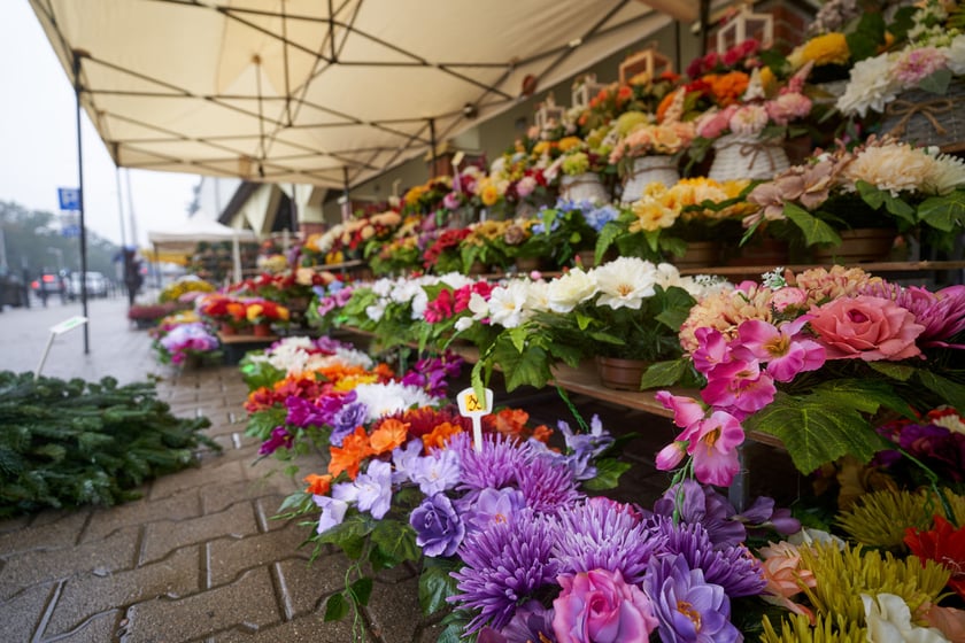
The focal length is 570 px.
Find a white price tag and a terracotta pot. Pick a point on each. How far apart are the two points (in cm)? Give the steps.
White price tag: at (476, 411), depth ≈ 75.9 cm
Terracotta pot: at (859, 246), depth ≈ 86.6 cm
Gap in the image plane ≈ 62.7 cm
Depth gap = 86.6 - 75.9 = 10.7 cm
Total distance = √(gap in the image plane² + depth gap²) = √(62.7² + 10.7²) = 63.6 cm
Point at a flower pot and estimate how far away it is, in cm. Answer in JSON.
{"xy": [747, 159], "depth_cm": 109.7}
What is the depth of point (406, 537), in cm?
70.1
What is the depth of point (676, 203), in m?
1.001
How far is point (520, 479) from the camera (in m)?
0.707
